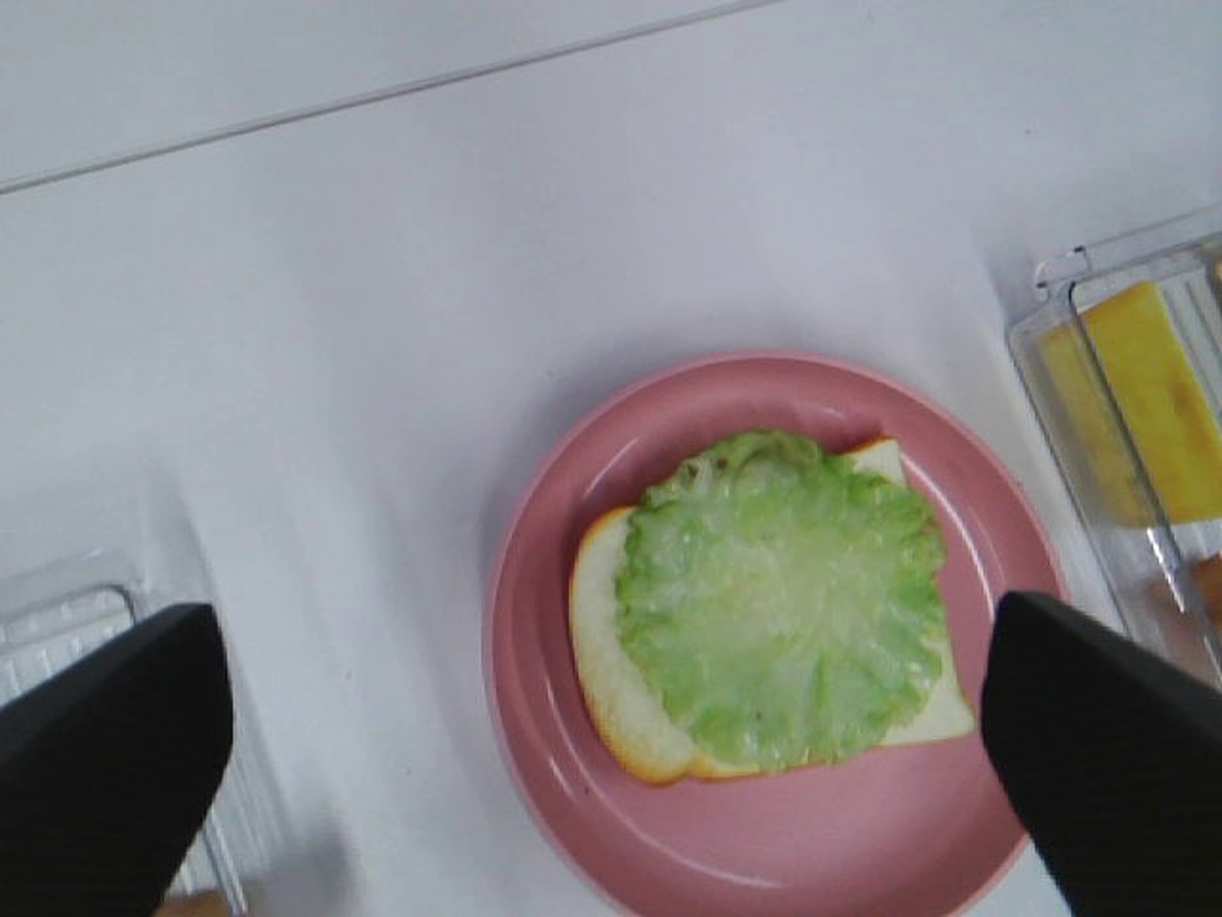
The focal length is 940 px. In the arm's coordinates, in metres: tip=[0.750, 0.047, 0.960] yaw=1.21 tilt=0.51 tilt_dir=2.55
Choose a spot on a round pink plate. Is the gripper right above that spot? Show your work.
Round pink plate: pixel (905, 831)
Spot straight below the gripper: (518, 585)
Error right in the image ≈ 0.142 m
Error up in the image ≈ -0.087 m
Image right, in the arm's axes = (cos(yaw), sin(yaw)) = (cos(1.21), sin(1.21)) = (0.353, 0.936)
Image up, in the arm's axes = (-sin(yaw), cos(yaw)) = (-0.936, 0.353)
Move = error right * image right + error up * image up = 0.142 * (0.353, 0.936) + (-0.087) * (-0.936, 0.353) = (0.132, 0.102) m
Goal = tip + move = (0.750, 0.047) + (0.132, 0.102) = (0.882, 0.149) m
Length of the move = sqrt(0.132^2 + 0.102^2) = 0.167 m
Lined up (within 0.02 m)? 0.167 >= 0.02, so no
